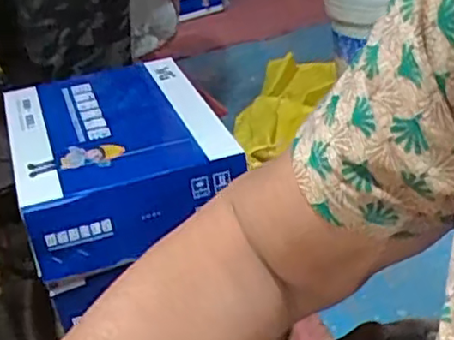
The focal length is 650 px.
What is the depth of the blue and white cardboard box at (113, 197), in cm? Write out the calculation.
Endpoints: (18, 200), (244, 152)
Actual size ≈ 35.8 cm
Size in the image = √((244 - 18)² + (200 - 152)²) = 231 px
Depth = focal length × actual size / size in the image = 650 × 35.8 / 231 = 100.7 cm
